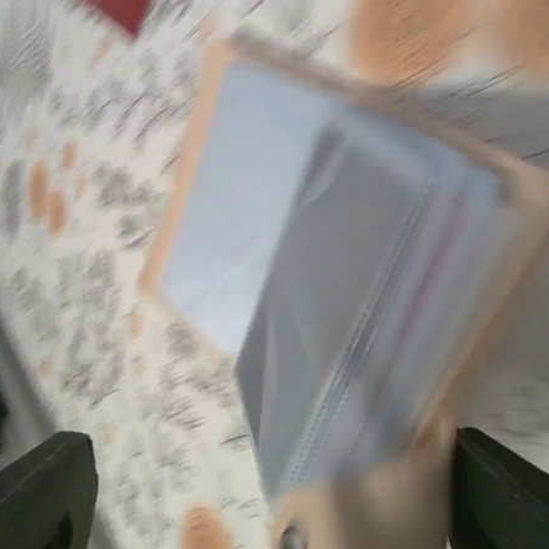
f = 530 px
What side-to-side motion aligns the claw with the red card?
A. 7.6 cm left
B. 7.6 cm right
A

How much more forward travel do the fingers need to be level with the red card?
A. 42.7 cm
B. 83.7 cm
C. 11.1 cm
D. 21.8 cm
D

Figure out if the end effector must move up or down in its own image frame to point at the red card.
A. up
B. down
A

